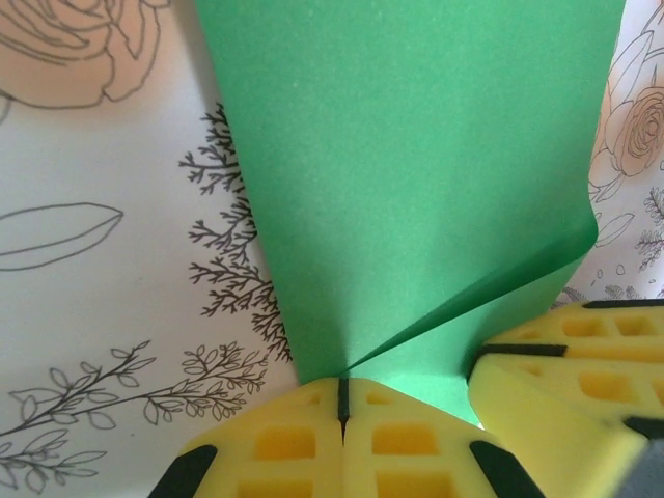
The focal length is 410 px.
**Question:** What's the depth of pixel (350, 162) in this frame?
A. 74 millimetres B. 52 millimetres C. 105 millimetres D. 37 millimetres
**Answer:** A.

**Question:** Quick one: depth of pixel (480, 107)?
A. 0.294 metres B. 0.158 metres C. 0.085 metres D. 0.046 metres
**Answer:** C.

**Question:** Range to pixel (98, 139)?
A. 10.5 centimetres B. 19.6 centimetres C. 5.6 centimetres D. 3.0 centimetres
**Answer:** C.

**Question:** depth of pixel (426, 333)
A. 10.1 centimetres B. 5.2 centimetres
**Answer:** A.

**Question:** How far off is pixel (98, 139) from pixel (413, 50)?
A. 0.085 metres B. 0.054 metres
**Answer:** B.

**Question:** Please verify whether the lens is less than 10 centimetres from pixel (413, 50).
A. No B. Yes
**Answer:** B.

